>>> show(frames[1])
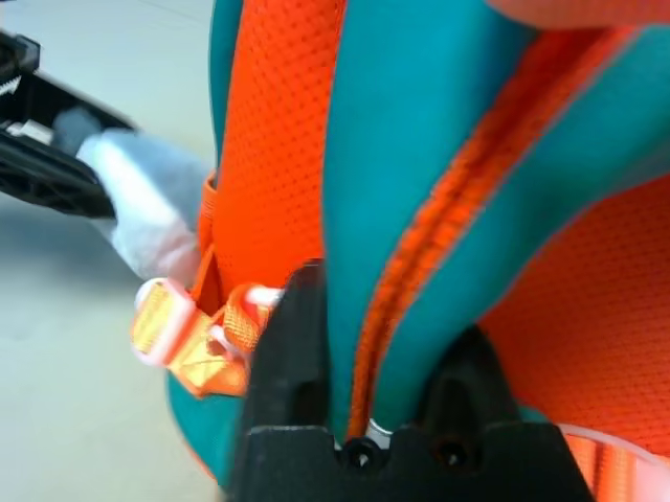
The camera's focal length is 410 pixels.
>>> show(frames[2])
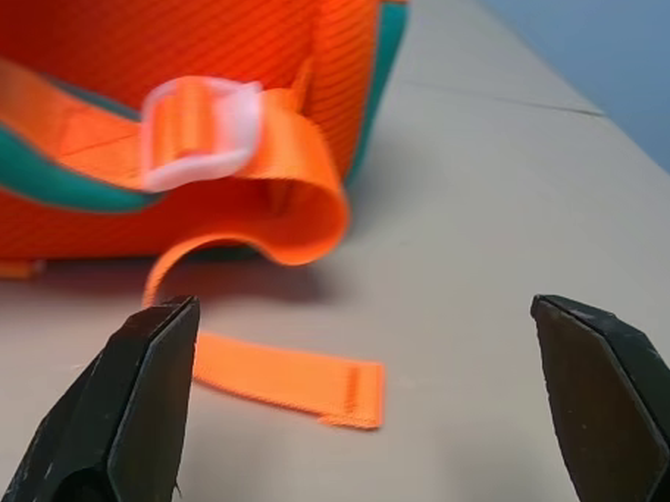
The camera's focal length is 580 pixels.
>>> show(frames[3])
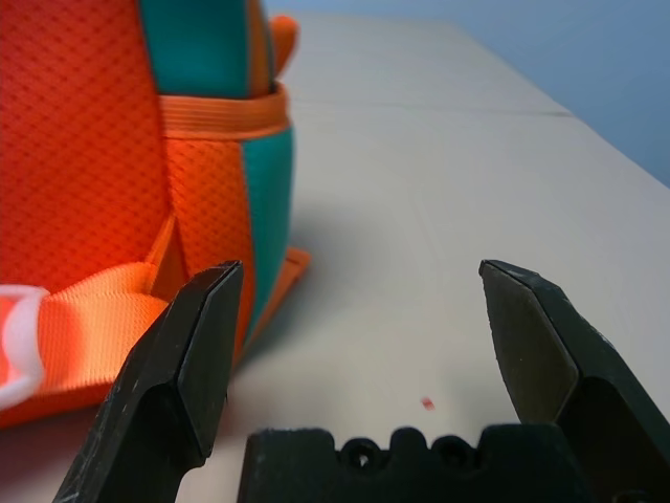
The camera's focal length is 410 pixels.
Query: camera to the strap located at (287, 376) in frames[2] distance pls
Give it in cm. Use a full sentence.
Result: Looking through the camera, the strap located at (287, 376) in frames[2] is about 18.6cm away.
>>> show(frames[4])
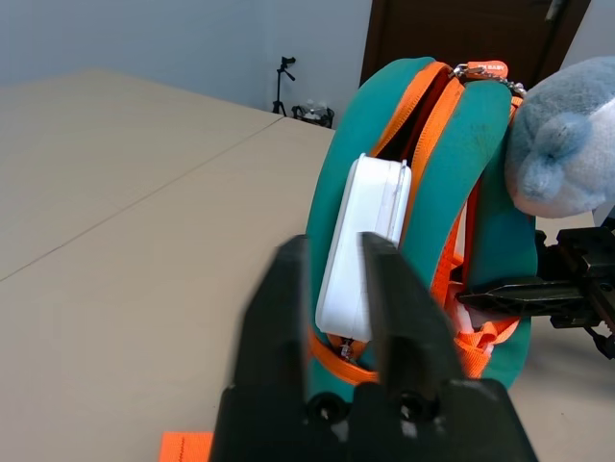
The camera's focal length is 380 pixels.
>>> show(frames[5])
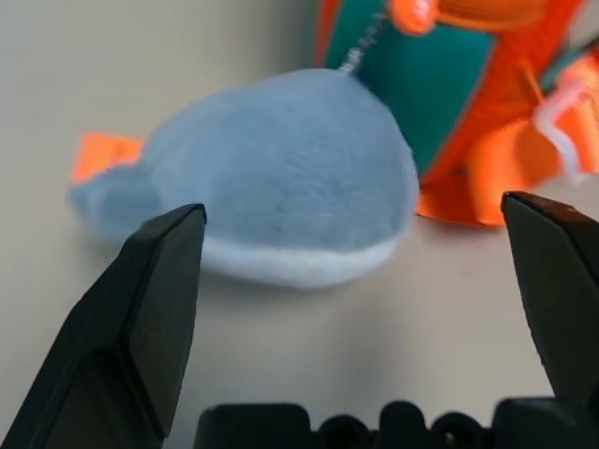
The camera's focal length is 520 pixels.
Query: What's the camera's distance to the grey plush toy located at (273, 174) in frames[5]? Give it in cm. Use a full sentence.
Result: Along the camera's viewing axis, the grey plush toy located at (273, 174) in frames[5] is 15.0cm out.
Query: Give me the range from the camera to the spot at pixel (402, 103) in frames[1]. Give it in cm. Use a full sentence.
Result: The distance between the lens and the spot at pixel (402, 103) in frames[1] is 6.1cm.
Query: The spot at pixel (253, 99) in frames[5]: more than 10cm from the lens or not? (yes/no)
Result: Yes
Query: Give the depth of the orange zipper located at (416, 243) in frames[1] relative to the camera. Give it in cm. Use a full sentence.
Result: The z-distance from the camera to the orange zipper located at (416, 243) in frames[1] is 6.7cm.
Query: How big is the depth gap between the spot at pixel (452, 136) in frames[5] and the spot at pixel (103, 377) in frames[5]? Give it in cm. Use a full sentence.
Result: The front-to-back separation from the spot at pixel (103, 377) in frames[5] back to the spot at pixel (452, 136) in frames[5] is 10.3cm.
